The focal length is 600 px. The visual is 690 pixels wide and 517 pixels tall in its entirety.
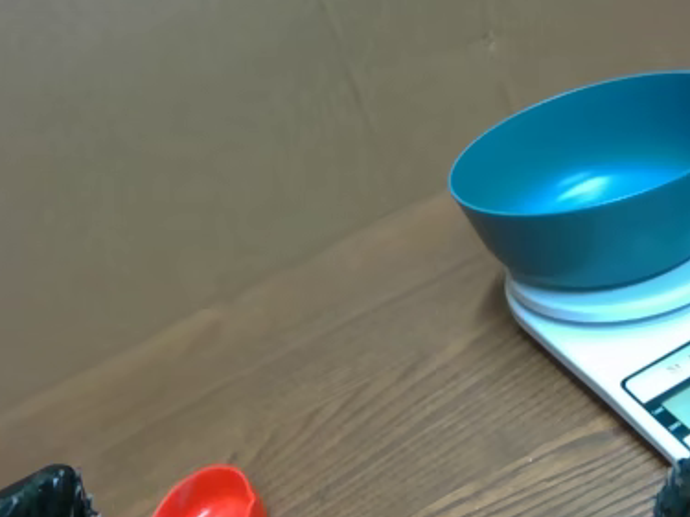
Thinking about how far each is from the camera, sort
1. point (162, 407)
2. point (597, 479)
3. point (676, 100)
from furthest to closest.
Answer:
point (162, 407)
point (676, 100)
point (597, 479)

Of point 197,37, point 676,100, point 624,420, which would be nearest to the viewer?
point 624,420

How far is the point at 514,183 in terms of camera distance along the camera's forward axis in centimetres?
40.4

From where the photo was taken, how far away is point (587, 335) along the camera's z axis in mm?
313

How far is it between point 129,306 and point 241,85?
0.245 meters

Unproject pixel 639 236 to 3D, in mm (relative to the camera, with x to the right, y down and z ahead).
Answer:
(142, -11, 281)

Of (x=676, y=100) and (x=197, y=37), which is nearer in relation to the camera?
(x=676, y=100)

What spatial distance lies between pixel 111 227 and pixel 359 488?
382 mm

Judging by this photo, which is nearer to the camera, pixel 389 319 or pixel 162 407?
pixel 389 319

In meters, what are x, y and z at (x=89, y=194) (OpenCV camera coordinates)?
(-0.237, -0.059, 0.572)

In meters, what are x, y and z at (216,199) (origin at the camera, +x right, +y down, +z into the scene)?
(-0.125, -0.057, 0.596)

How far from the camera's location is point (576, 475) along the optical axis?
0.272m

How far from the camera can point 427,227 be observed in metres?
0.566

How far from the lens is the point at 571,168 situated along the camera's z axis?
1.340 feet

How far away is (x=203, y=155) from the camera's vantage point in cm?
58.0

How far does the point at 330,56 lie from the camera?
0.573 m

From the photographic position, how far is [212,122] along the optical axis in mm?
572

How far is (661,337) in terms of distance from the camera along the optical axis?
0.952 feet

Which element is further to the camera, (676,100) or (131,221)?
(131,221)

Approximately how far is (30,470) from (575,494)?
0.431 m

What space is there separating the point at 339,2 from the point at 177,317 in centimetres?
34.6

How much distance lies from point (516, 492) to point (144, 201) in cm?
44.2

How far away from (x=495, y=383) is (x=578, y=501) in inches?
3.79
